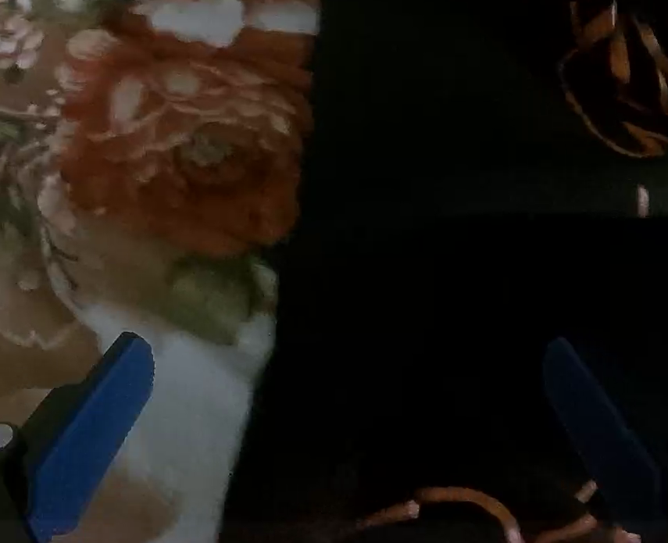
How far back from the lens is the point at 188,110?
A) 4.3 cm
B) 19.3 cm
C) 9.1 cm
B) 19.3 cm
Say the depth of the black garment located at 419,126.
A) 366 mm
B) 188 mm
B) 188 mm
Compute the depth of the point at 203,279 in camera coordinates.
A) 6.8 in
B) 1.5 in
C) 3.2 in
A) 6.8 in
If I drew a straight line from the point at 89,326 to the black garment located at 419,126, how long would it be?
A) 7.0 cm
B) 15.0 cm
B) 15.0 cm
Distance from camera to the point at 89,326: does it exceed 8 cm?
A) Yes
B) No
A) Yes
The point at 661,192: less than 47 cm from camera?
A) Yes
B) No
A) Yes
